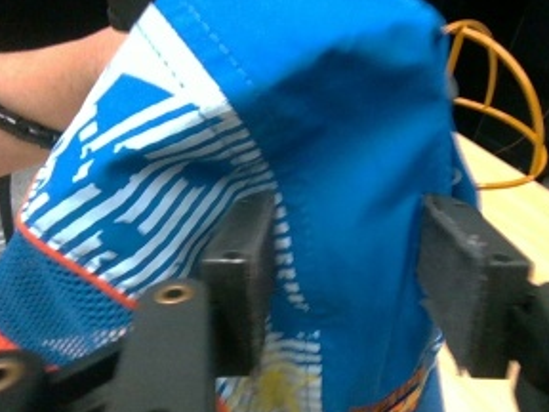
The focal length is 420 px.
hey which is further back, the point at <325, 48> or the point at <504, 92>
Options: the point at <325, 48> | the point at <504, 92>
the point at <504, 92>
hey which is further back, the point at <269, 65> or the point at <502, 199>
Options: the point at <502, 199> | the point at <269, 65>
the point at <502, 199>
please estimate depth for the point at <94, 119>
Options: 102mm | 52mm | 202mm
102mm
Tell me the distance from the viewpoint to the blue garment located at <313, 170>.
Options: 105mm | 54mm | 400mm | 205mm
105mm
